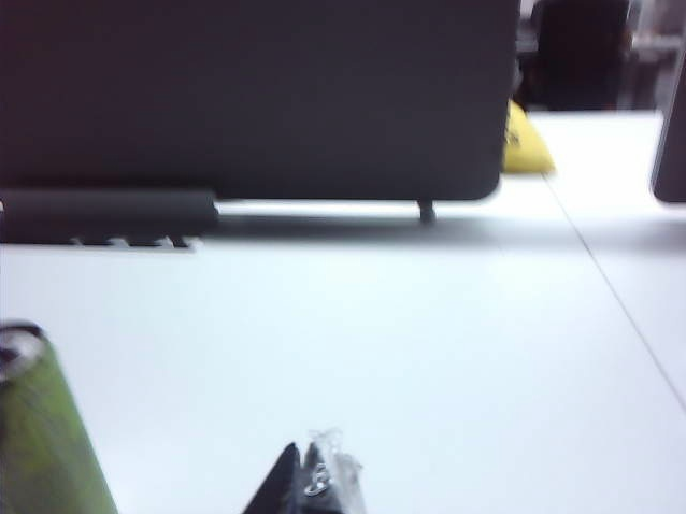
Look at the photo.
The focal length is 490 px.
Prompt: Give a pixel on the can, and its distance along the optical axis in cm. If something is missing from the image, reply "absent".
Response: <42, 430>, 23.0 centimeters

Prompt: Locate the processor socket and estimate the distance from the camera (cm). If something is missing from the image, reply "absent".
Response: absent

